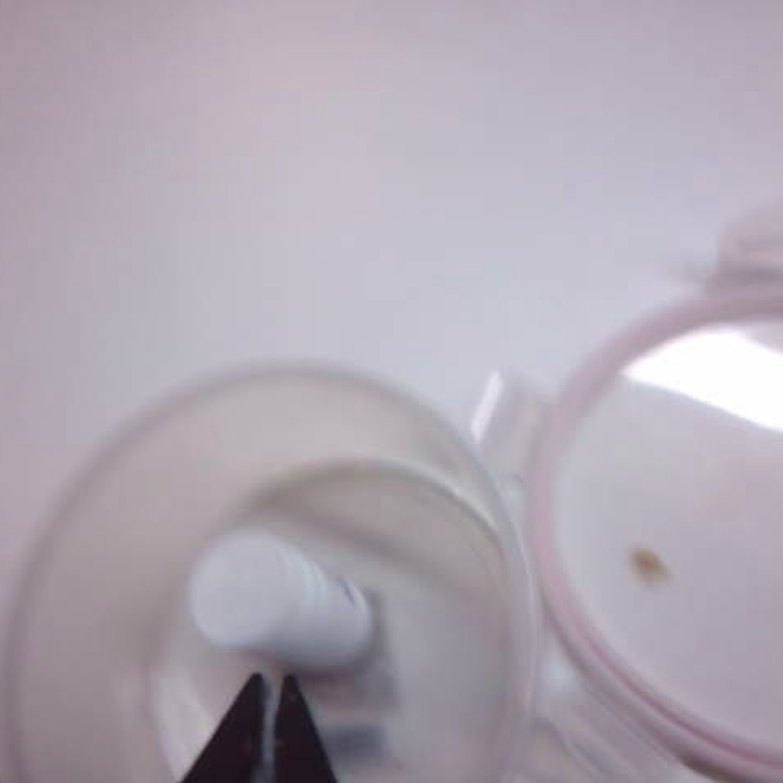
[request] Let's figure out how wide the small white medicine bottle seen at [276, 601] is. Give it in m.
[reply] about 0.032m
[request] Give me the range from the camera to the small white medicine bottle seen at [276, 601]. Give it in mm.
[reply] about 199mm
